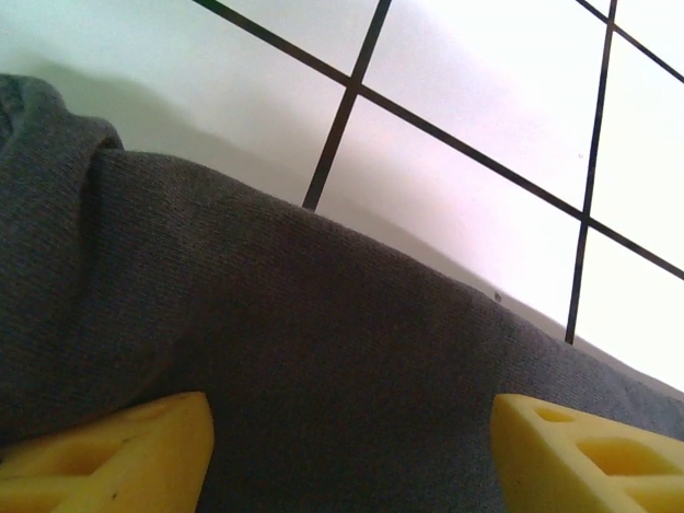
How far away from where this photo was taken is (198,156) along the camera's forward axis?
10.9 centimetres

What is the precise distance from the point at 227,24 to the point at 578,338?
149 millimetres

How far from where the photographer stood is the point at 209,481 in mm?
95

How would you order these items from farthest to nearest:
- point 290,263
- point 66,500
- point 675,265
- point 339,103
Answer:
point 675,265, point 339,103, point 290,263, point 66,500

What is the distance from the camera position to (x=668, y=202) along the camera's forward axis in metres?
0.182

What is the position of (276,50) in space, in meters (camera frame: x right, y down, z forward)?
(-0.019, -0.059, 0.124)

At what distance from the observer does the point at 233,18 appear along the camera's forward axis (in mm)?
121

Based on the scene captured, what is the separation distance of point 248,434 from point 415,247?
6.8 cm

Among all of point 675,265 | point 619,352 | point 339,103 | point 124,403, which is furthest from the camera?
point 675,265

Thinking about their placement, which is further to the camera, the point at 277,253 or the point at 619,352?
the point at 619,352

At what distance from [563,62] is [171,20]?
0.148 metres

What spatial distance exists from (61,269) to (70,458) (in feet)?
0.101

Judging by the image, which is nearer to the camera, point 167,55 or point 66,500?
point 66,500

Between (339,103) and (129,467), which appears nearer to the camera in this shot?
(129,467)

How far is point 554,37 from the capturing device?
17.4 cm

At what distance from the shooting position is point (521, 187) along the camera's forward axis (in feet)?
0.495

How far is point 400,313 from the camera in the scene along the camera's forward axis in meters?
0.112

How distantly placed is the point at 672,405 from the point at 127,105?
7.75 inches

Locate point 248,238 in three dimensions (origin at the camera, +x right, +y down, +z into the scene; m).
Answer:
(-0.020, -0.004, 0.095)

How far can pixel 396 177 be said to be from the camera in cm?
13.1

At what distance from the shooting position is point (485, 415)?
120mm

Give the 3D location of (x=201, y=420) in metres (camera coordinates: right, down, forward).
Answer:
(-0.029, 0.034, 0.089)
